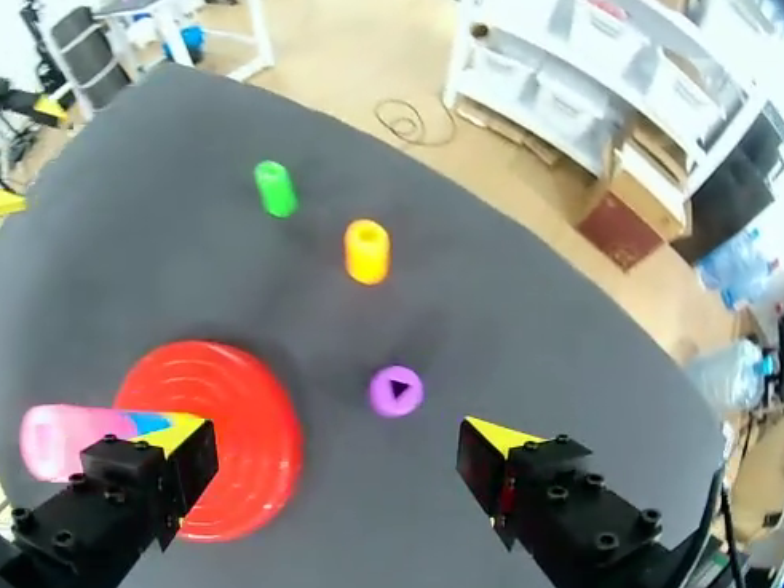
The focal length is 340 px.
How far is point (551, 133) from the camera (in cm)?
114.0
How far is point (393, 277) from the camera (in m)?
0.289
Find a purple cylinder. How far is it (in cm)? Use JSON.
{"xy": [395, 390], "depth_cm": 21.5}
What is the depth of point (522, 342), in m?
0.262
